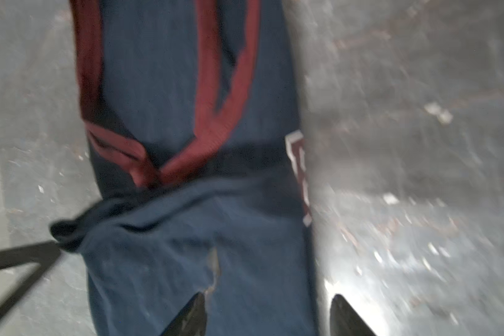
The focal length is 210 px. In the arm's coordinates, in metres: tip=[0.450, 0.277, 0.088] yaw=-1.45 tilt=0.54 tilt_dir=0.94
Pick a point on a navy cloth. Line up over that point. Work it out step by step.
Navy cloth: pixel (149, 249)
Going straight down, the gripper lands at: (304, 247)
Gap right in the image ≈ -0.134 m
Gap up in the image ≈ -0.013 m
Image right, in the arm's axes = (cos(yaw), sin(yaw)) = (cos(-1.45), sin(-1.45)) = (0.121, -0.993)
Image up, in the arm's axes = (-sin(yaw), cos(yaw)) = (0.993, 0.121)
Move = gap right * image right + gap up * image up = -0.134 * (0.121, -0.993) + (-0.013) * (0.993, 0.121) = (-0.029, 0.131) m
New position = tip + move = (0.450, 0.277) + (-0.029, 0.131) = (0.421, 0.408) m
Length of the move = sqrt((-0.029)^2 + 0.131^2) = 0.134 m
Lined up to begin with (within 0.02 m)? 0.134 >= 0.02, so no
